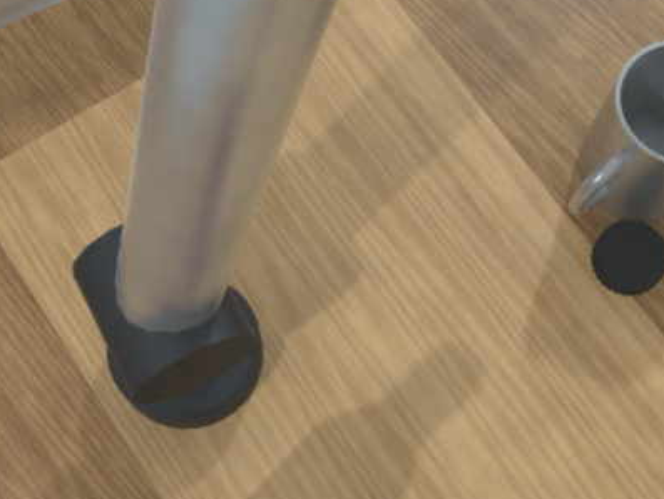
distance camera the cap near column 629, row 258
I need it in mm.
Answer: Approximately 659 mm
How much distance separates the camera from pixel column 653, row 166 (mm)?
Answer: Approximately 609 mm
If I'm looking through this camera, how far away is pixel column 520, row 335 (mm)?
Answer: Approximately 656 mm
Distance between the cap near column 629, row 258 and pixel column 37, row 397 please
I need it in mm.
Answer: Approximately 385 mm
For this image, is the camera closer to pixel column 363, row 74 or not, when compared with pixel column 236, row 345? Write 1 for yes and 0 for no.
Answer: 0
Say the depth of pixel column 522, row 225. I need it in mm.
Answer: Approximately 681 mm
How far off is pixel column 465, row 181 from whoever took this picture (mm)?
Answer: Approximately 691 mm
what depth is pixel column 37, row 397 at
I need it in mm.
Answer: Approximately 640 mm
